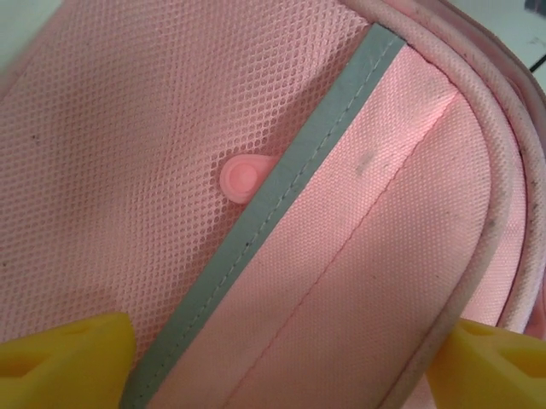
If you pull the pink backpack at <384, 123> toward the centre of the photo, on which side of it are you, right or left?
A. right
B. left
Answer: B.
Would a gripper nudging the pink backpack at <384, 123> straight to the image's closest side edge push it left or right?
A. left
B. right
Answer: B.
